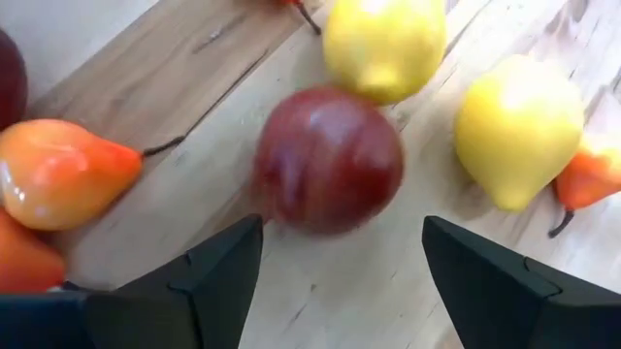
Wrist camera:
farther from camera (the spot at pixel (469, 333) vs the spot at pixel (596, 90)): the spot at pixel (596, 90)
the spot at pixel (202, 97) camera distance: 119 mm
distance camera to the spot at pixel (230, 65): 122 mm
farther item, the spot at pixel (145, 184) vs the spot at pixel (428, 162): the spot at pixel (428, 162)
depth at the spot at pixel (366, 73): 107 mm
